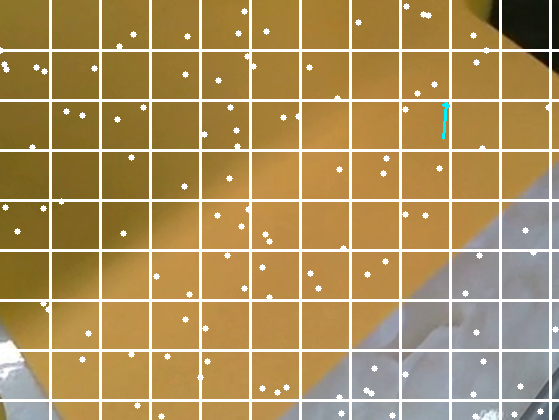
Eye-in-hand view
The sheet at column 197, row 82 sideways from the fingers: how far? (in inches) left 1.0 inches
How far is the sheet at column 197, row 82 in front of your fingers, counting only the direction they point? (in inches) 2.1 inches
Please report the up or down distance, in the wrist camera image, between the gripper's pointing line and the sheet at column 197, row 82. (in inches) up 1.2 inches
